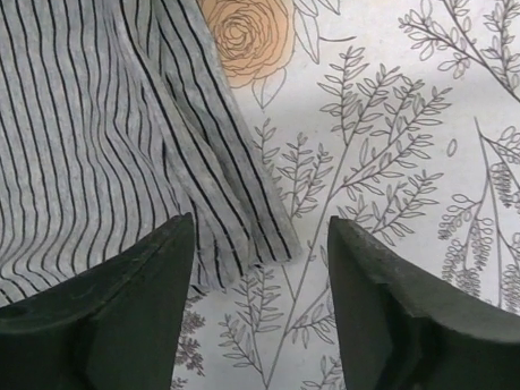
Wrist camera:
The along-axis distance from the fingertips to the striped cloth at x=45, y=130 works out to 0.053 metres.
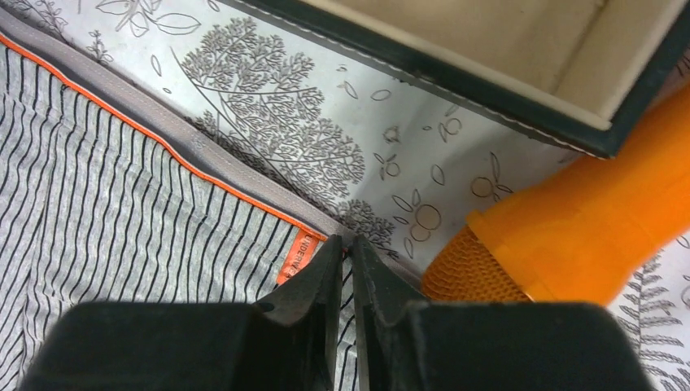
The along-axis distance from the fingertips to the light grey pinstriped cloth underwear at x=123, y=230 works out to 0.017 metres.
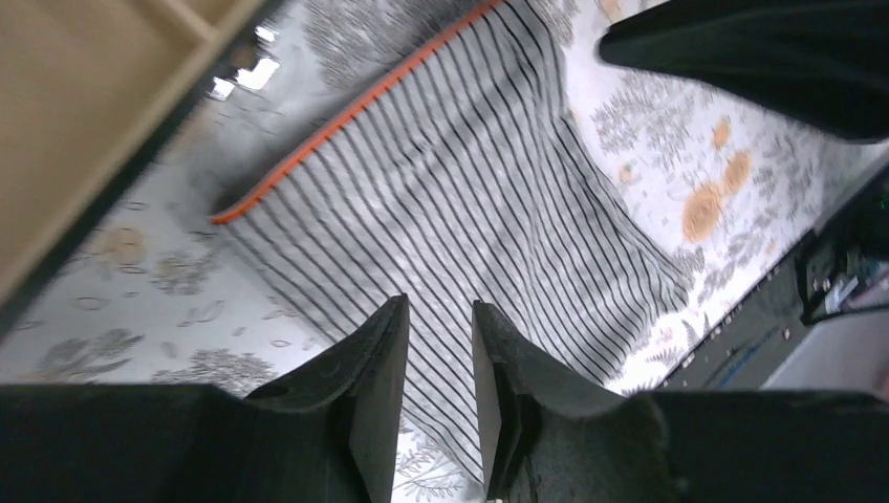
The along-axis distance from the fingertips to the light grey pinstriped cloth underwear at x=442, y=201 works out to 0.076 metres.
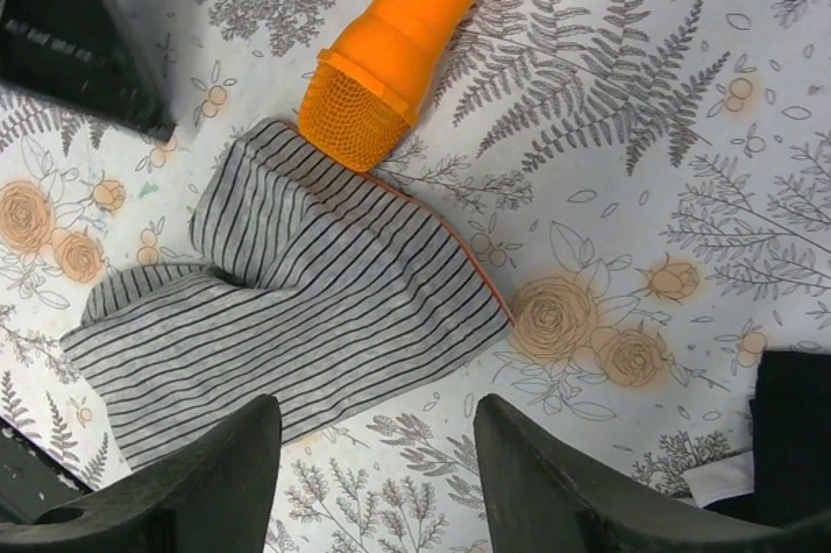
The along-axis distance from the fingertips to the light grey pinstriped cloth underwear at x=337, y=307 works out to 0.084 metres.
